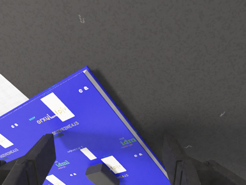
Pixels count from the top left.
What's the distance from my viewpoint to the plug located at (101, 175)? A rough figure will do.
about 165 mm
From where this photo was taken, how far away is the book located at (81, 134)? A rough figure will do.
about 152 mm
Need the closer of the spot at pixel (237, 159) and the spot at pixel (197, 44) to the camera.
the spot at pixel (197, 44)
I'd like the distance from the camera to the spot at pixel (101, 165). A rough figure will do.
about 168 mm
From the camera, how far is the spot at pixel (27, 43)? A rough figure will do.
about 121 mm
